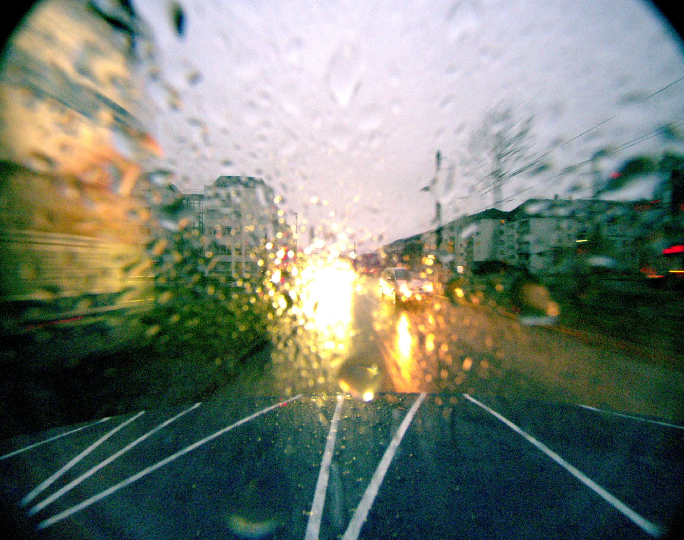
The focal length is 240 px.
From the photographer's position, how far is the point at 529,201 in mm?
63237

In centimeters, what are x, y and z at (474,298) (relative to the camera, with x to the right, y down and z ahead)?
(637, 126, 1169)

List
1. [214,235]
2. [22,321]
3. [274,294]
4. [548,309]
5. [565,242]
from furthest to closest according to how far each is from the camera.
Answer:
[565,242] → [214,235] → [274,294] → [548,309] → [22,321]

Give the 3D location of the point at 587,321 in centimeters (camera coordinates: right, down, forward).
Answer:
(659, 132, 647)

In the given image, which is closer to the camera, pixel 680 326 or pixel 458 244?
pixel 680 326

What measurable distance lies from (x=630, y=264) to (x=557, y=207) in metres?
24.0

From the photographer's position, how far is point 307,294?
16.9 meters

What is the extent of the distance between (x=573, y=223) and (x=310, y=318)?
255ft

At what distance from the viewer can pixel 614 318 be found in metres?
6.63

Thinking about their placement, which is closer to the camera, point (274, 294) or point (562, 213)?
point (274, 294)

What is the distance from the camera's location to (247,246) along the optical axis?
4970cm

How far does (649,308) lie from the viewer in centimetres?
189

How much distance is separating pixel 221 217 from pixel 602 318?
5481 cm

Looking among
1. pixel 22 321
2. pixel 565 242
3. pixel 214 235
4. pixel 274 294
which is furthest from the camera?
pixel 565 242

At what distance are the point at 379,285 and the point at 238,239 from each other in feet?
145

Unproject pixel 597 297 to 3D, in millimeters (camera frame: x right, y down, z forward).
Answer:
(13155, 1255, 12411)

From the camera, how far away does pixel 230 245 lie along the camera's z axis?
5219 cm

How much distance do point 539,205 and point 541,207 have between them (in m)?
0.94

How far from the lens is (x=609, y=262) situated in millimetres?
60462

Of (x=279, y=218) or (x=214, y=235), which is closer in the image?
(x=214, y=235)

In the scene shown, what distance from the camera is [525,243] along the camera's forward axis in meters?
60.1

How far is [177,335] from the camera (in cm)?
541

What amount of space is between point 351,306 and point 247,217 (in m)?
45.6
